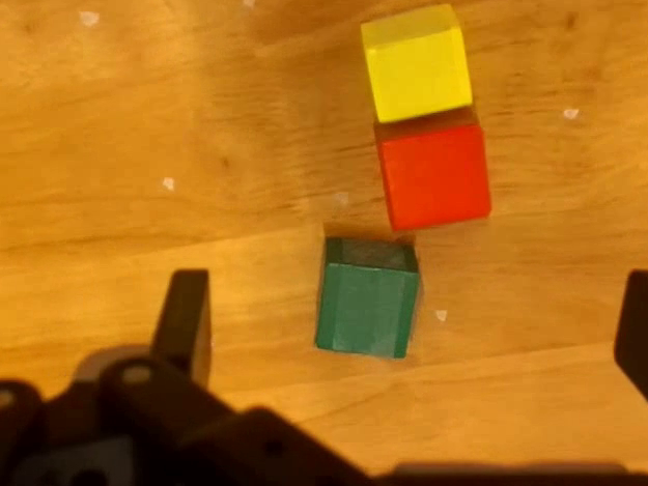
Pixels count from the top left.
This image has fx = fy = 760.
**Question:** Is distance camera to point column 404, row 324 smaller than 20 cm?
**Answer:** no

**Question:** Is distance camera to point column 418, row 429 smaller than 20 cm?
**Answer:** no

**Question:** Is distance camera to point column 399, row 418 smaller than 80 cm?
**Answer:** yes

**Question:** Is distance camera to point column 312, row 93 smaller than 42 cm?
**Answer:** yes

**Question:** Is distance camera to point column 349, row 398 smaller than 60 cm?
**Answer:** yes

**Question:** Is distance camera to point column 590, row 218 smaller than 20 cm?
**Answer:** no

